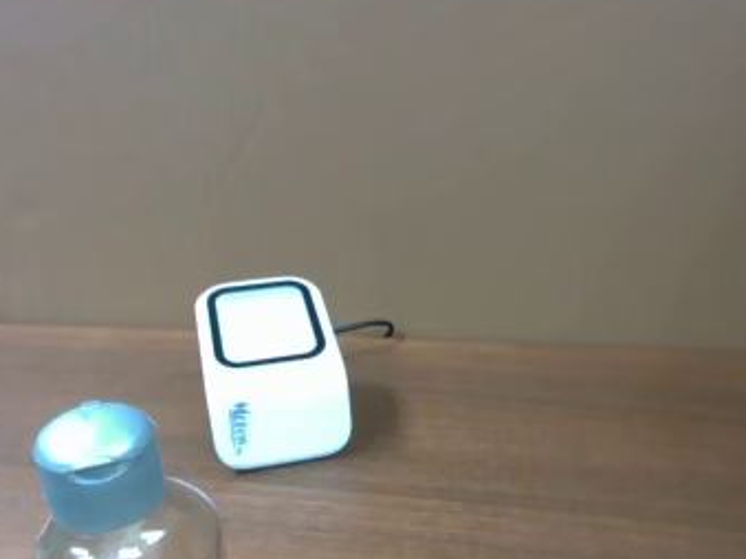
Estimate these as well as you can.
The breadth of the white barcode scanner is about 3 inches.
